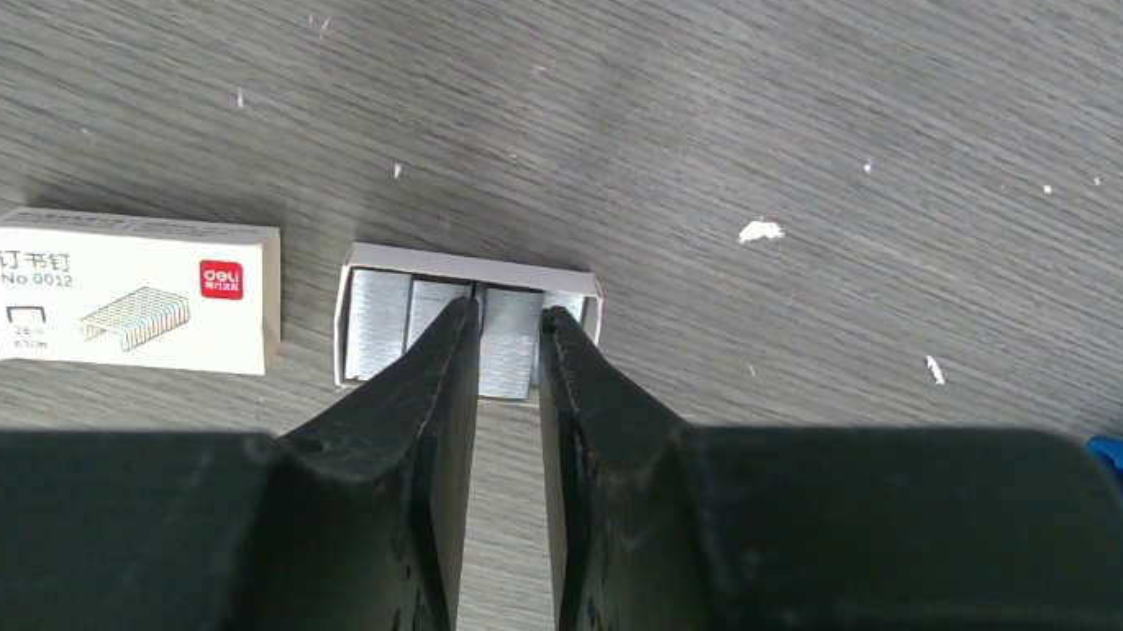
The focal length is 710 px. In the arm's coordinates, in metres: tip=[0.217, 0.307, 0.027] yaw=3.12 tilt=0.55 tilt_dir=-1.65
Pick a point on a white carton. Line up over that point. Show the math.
White carton: pixel (123, 290)
Where the gripper would land: (505, 309)
Gap right in the image ~ -0.077 m
Gap up in the image ~ 0.008 m
Image right, in the arm's axes = (cos(yaw), sin(yaw)) = (cos(3.12), sin(3.12)) = (-1.000, 0.022)
Image up, in the arm's axes = (-sin(yaw), cos(yaw)) = (-0.022, -1.000)
Move = gap right * image right + gap up * image up = -0.077 * (-1.000, 0.022) + 0.008 * (-0.022, -1.000) = (0.077, -0.010) m
Target = tip + move = (0.217, 0.307) + (0.077, -0.010) = (0.294, 0.297) m
Distance to move = sqrt(0.077**2 + (-0.010)**2) = 0.078 m
Lined up before the move (within 0.02 m)? 0.078 >= 0.02, so no
